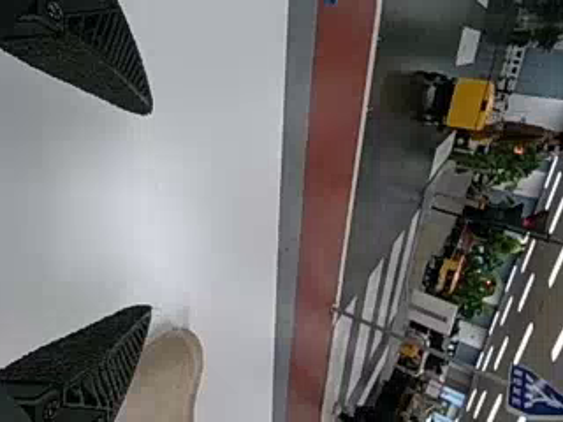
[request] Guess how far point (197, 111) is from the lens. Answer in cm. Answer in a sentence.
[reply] In this image, the depth of point (197, 111) is roughly 31.2 cm.
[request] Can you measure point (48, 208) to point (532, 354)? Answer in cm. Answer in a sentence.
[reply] The direct distance between point (48, 208) and point (532, 354) works out to 919.2 cm.
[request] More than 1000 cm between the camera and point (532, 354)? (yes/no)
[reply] No
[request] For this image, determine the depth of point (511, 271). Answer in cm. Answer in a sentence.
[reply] Measured from the camera, point (511, 271) is 1249.1 cm away.
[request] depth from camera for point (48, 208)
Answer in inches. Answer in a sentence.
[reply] Point (48, 208) is at a depth of 9.8 in.
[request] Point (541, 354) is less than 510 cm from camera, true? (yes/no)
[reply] No
